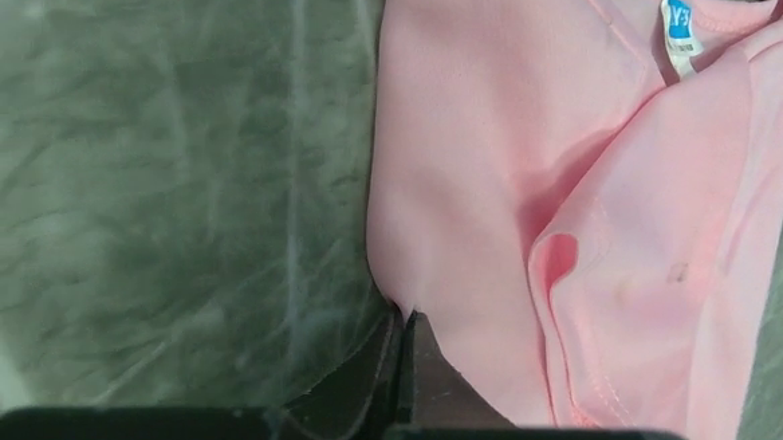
**Question:** whats the distance to the small blue label at pixel (680, 11) from the gripper fingers
I need it in metres. Use a full sentence.
**Answer:** The separation between the fingertips and the small blue label at pixel (680, 11) measures 0.146 m.

**Question:** If the gripper moves 0.083 m in the direction it points, is it still short of the pink t-shirt at pixel (577, 201), or not? Answer yes or no.
**Answer:** No.

**Question:** right shift needed to reach the pink t-shirt at pixel (577, 201)? Answer yes or no.
**Answer:** Yes.

